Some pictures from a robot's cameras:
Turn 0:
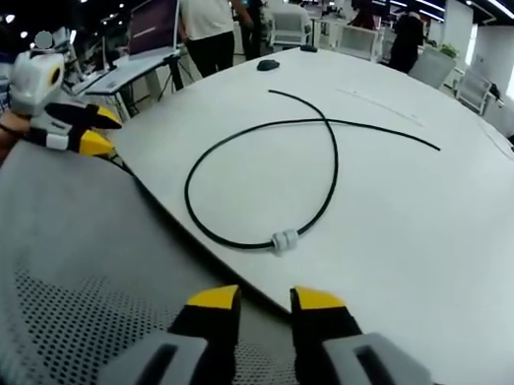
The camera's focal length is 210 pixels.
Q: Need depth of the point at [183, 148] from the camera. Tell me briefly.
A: Depth: 15.6 inches.
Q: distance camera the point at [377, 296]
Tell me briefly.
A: 7.6 inches, roughly.
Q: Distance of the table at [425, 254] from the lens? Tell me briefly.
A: The depth is 8.3 inches.
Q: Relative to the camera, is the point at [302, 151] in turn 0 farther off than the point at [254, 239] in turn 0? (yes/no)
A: yes
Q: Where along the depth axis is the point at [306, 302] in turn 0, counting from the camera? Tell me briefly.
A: I'd say 3.5 inches.
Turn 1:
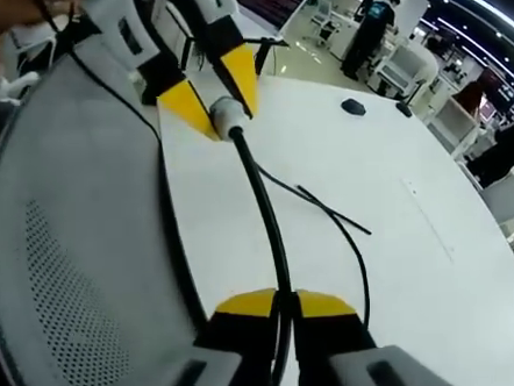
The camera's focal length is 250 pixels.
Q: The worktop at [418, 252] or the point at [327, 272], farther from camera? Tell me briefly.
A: The farther one is the worktop at [418, 252].
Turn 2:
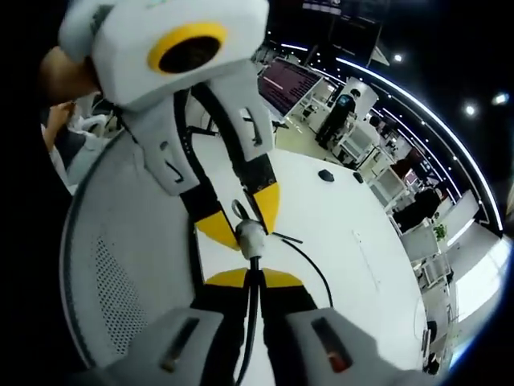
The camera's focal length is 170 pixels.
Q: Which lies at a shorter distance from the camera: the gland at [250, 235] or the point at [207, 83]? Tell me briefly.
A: Closer: the point at [207, 83]
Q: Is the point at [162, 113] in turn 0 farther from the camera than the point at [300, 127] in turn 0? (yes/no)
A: yes
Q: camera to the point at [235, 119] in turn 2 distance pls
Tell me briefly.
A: 3.5 inches or so.
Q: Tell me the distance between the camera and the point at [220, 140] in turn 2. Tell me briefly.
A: Looks like 23.8 inches.
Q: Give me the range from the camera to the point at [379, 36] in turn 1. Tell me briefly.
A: Looks like 99.9 inches.
